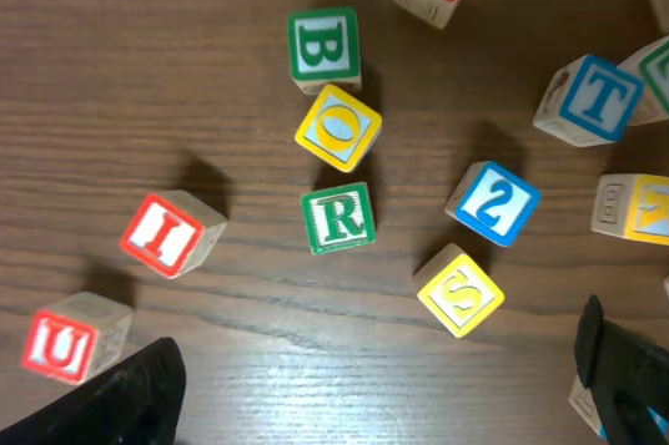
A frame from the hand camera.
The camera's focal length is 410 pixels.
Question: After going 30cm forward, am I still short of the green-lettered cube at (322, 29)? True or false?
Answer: False.

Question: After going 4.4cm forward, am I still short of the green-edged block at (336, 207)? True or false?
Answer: True.

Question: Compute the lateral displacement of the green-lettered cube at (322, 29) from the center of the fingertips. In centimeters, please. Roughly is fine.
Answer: Left: 2cm.

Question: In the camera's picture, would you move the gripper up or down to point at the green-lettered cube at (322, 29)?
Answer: Up.

